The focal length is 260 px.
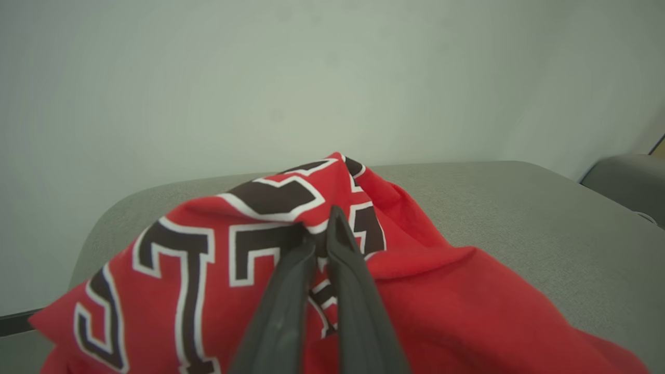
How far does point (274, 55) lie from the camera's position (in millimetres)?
350

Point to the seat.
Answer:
(493,208)

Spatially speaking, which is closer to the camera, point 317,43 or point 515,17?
point 317,43

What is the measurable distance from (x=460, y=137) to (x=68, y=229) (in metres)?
0.76

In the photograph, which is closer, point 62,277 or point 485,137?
point 62,277

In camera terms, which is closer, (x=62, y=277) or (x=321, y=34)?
(x=321, y=34)

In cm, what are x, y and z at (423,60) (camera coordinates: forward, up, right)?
(43.3, 24.8, 15.6)

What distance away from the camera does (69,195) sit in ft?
1.17

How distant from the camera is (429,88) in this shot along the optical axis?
472 mm

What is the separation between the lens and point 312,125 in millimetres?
435

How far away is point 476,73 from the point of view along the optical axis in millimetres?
489

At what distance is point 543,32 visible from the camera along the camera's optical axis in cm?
48.7

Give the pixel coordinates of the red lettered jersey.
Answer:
[208, 259]

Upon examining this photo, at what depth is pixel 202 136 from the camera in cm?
38.1

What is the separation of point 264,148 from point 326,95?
0.439 feet

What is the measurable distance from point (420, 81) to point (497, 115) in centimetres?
25.2

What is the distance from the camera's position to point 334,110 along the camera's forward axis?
1.415ft

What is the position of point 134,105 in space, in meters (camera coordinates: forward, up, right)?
(0.324, 0.130, -0.255)

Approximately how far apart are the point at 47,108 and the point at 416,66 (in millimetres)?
520
